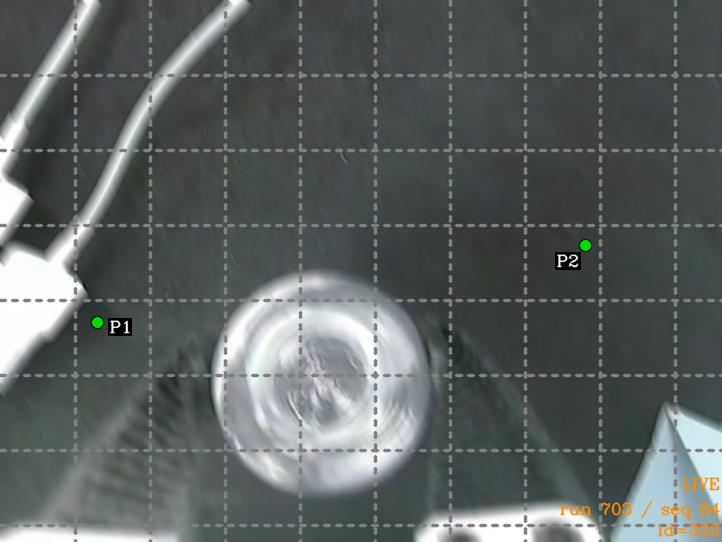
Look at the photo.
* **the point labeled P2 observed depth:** 213 millimeters
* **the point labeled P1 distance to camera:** 183 millimeters
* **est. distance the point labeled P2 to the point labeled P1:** 165 millimeters
